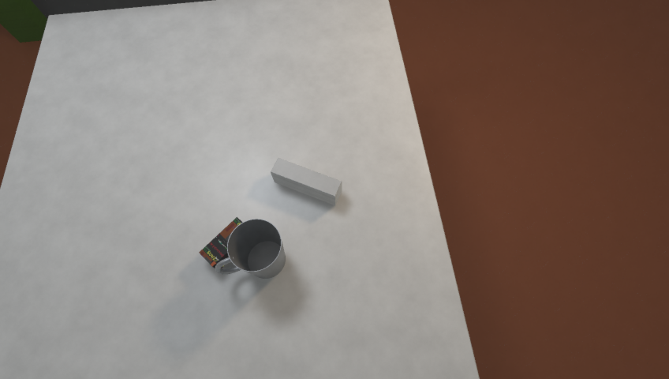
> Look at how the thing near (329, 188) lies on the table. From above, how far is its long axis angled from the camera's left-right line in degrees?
23
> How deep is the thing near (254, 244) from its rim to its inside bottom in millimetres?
115
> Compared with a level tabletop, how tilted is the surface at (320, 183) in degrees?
0
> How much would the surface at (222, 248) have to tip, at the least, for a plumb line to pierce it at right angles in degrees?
0
